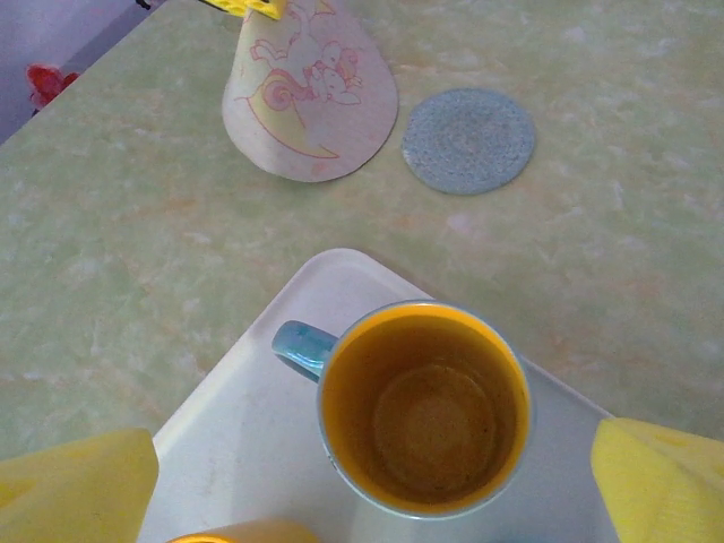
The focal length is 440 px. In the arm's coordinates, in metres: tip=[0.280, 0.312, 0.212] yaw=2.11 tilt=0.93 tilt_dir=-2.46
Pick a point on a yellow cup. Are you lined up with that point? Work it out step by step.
Yellow cup: at (425, 406)
Going straight down, the gripper lands at: (433, 480)
Error right in the picture ≈ -0.001 m
Error up in the picture ≈ 0.041 m
Picture right, in the arm's axes = (cos(yaw), sin(yaw)) = (cos(2.11), sin(2.11)) = (-0.513, 0.858)
Picture up, in the arm's axes = (-sin(yaw), cos(yaw)) = (-0.858, -0.513)
Move = error right × picture right + error up × picture up = -0.001 × (-0.513, 0.858) + 0.041 × (-0.858, -0.513) = (-0.035, -0.022) m
New position = tip + move = (0.280, 0.312) + (-0.035, -0.022) = (0.245, 0.290) m
Length of the move = √((-0.035)² + (-0.022)²) = 0.041 m
Lined up (within 0.02 m)? 0.041 ≥ 0.02, so no
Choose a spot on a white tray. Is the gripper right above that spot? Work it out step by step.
White tray: at (242, 457)
Going straight down, the gripper lands at: (433, 480)
Error right in the picture ≈ -0.123 m
Error up in the picture ≈ 0.016 m
Picture right, in the arm's axes = (cos(yaw), sin(yaw)) = (cos(2.11), sin(2.11)) = (-0.513, 0.858)
Picture up, in the arm's axes = (-sin(yaw), cos(yaw)) = (-0.858, -0.513)
Move = error right × picture right + error up × picture up = -0.123 × (-0.513, 0.858) + 0.016 × (-0.858, -0.513) = (0.049, -0.114) m
New position = tip + move = (0.280, 0.312) + (0.049, -0.114) = (0.329, 0.198) m
Length of the move = √(0.049² + (-0.114)²) = 0.124 m
Lined up (within 0.02 m)? 0.124 ≥ 0.02, so no
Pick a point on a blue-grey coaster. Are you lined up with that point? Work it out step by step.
Blue-grey coaster: at (468, 141)
Going straight down, the gripper lands at: (433, 480)
Error right in the picture ≈ 0.050 m
Error up in the picture ≈ 0.247 m
Picture right, in the arm's axes = (cos(yaw), sin(yaw)) = (cos(2.11), sin(2.11)) = (-0.513, 0.858)
Picture up, in the arm's axes = (-sin(yaw), cos(yaw)) = (-0.858, -0.513)
Move = error right × picture right + error up × picture up = 0.050 × (-0.513, 0.858) + 0.247 × (-0.858, -0.513) = (-0.238, -0.084) m
New position = tip + move = (0.280, 0.312) + (-0.238, -0.084) = (0.042, 0.228) m
Length of the move = √((-0.238)² + (-0.084)²) = 0.252 m
Lined up (within 0.02 m)? 0.252 ≥ 0.02, so no
